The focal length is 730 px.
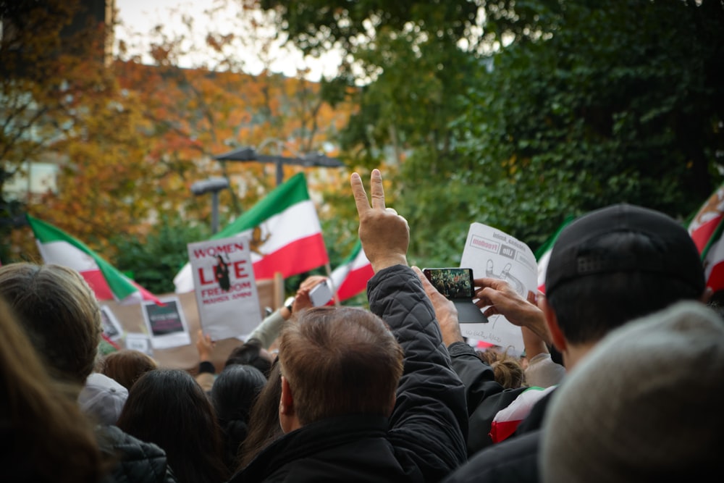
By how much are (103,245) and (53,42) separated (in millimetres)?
4969

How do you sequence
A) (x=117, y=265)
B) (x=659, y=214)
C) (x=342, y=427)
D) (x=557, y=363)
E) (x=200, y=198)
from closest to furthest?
1. (x=659, y=214)
2. (x=342, y=427)
3. (x=557, y=363)
4. (x=117, y=265)
5. (x=200, y=198)

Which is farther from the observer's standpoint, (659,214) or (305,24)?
(305,24)

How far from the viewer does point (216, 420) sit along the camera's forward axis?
291cm

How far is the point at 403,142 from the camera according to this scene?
17062mm

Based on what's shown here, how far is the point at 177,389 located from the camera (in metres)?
2.79

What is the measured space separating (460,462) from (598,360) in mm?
1283

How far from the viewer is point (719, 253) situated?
18.1 ft

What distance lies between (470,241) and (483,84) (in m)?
7.68

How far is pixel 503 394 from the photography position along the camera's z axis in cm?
249

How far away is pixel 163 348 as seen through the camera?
7.32 meters

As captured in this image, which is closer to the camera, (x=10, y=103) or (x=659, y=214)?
(x=659, y=214)

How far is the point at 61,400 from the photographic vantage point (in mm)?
1143

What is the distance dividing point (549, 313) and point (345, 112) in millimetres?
19880

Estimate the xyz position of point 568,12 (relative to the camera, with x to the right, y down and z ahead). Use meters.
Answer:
(2.65, -2.93, 9.31)

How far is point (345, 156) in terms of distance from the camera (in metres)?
17.4

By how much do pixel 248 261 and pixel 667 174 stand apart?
5.25 m

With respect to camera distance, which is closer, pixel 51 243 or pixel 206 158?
pixel 51 243

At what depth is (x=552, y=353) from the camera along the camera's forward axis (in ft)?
8.97

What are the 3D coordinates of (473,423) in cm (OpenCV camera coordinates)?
(40, 65, 259)

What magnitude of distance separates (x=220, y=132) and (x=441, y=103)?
7813 mm

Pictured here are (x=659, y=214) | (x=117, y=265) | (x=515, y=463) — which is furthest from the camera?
(x=117, y=265)

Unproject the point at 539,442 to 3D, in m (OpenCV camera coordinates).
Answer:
(0.32, 0.37, 1.32)
